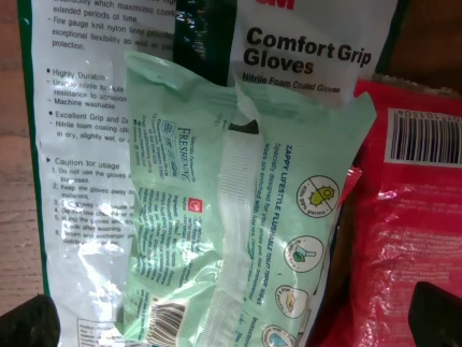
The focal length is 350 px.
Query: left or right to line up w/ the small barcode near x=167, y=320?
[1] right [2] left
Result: 2
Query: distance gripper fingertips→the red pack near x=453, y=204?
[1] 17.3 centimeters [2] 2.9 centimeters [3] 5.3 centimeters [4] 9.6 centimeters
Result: 4
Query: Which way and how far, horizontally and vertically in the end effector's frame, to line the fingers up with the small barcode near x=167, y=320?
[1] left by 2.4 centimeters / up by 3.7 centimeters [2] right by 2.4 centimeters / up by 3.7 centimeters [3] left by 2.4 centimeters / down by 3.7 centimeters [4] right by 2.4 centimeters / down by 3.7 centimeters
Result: 3
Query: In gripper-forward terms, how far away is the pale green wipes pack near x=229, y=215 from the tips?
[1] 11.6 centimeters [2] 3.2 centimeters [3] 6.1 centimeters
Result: 2
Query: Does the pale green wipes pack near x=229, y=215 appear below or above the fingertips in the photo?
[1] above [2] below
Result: 1
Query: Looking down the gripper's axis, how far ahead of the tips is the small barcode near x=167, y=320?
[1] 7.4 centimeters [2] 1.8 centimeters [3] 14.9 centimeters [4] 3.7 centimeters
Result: 4
